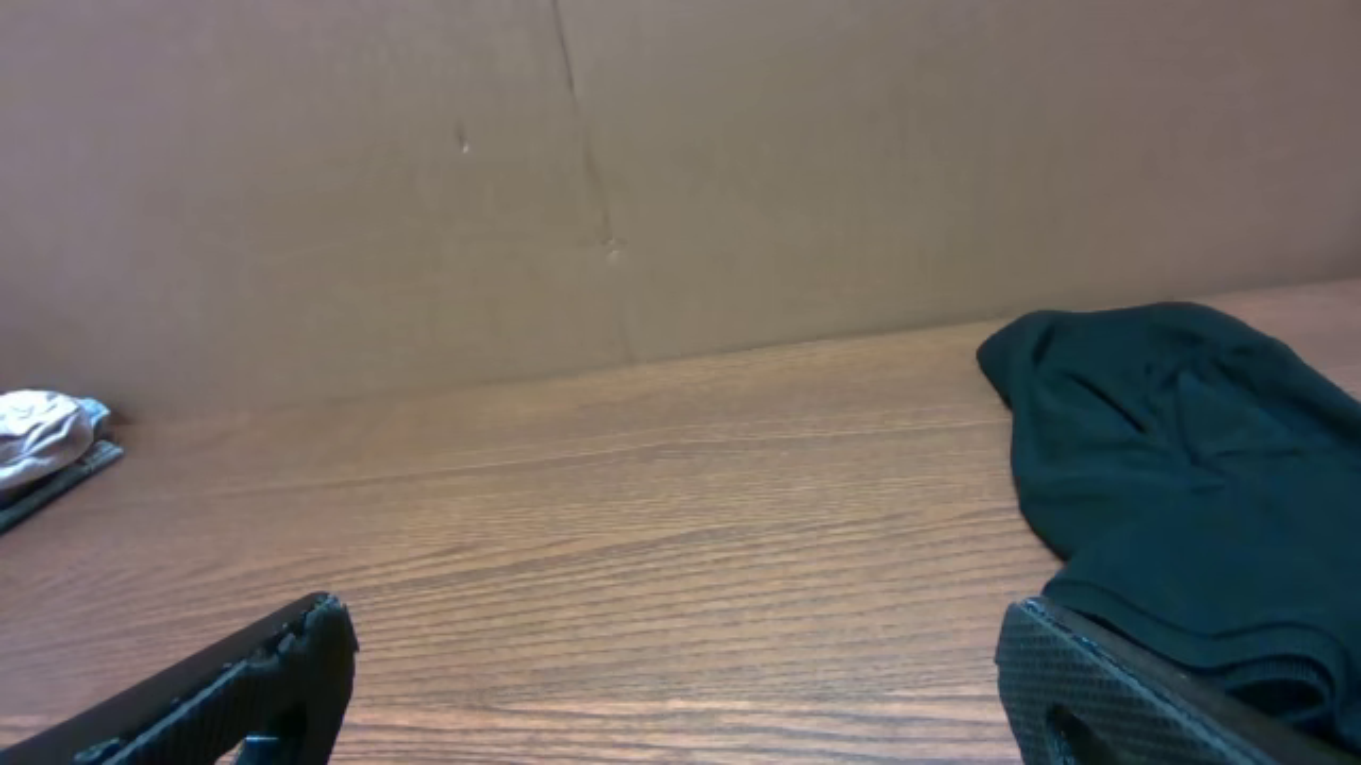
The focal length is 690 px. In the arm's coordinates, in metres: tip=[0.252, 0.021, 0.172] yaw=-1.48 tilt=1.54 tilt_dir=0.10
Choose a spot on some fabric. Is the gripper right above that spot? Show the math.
Fabric: pixel (1187, 436)
Where the gripper would land: below the image
Offset right in the image ≈ 0.254 m
Offset up in the image ≈ 0.256 m
Image right, in the arm's axes = (cos(yaw), sin(yaw)) = (cos(-1.48), sin(-1.48)) = (0.091, -0.996)
Image up, in the arm's axes = (-sin(yaw), cos(yaw)) = (0.996, 0.091)
Move = offset right · image right + offset up · image up = 0.254 · (0.091, -0.996) + 0.256 · (0.996, 0.091) = (0.278, -0.230) m
New position = tip + move = (0.252, 0.021) + (0.278, -0.230) = (0.530, -0.209) m
Length of the move = √(0.278² + (-0.230)²) = 0.361 m
Lined up (within 0.02 m)? 0.361 ≥ 0.02, so no
